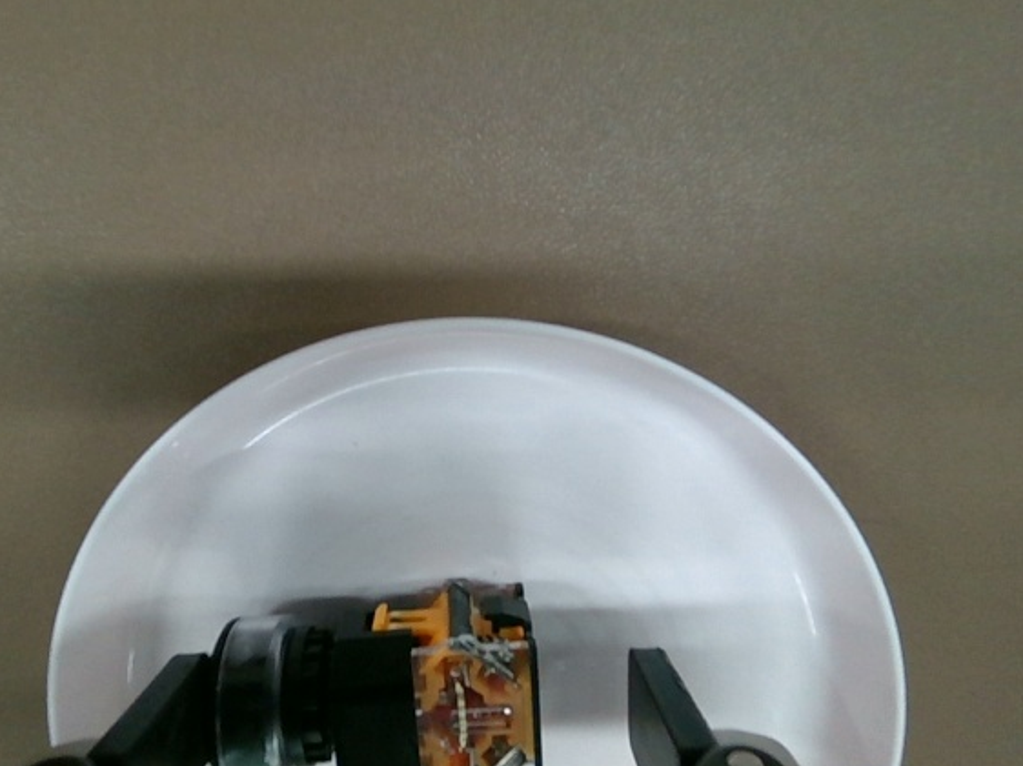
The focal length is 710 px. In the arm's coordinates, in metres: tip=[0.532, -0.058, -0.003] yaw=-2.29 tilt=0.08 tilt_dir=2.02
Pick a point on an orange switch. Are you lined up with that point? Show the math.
Orange switch: pixel (399, 706)
Going straight down, the gripper lands at: (419, 663)
Error right in the image: about -0.002 m
Error up in the image: about 0.005 m, ignoring height (the point only appears below the landing spot because of the viewpoint)
Image right, in the arm's axes = (cos(yaw), sin(yaw)) = (cos(-2.29), sin(-2.29)) = (-0.659, -0.752)
Image up, in the arm's axes = (-sin(yaw), cos(yaw)) = (0.752, -0.659)
Move = error right * image right + error up * image up = -0.002 * (-0.659, -0.752) + 0.005 * (0.752, -0.659) = (0.005, -0.002) m
Goal = tip + move = (0.532, -0.058) + (0.005, -0.002) = (0.537, -0.060) m
Distance to move = sqrt(0.005^2 + (-0.002)^2) = 0.005 m
Lined up (within 0.02 m)? 0.005 < 0.02, so yes
